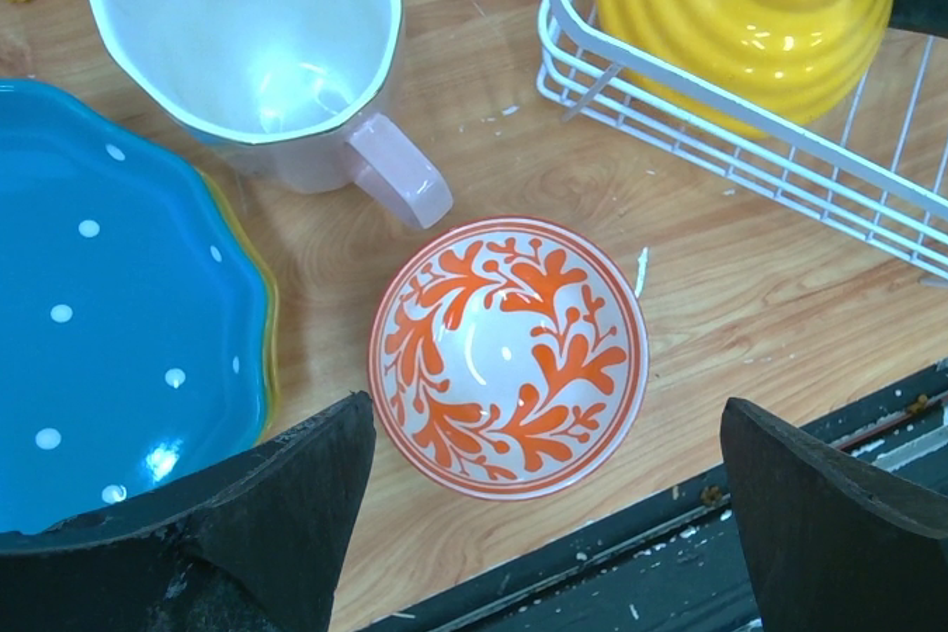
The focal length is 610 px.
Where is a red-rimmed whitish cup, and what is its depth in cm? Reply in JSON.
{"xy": [506, 347], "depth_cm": 28.8}
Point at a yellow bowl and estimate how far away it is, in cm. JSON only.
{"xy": [784, 49], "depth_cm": 22.7}
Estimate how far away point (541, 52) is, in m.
0.305
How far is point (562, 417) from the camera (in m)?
0.279
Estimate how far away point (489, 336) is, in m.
0.286
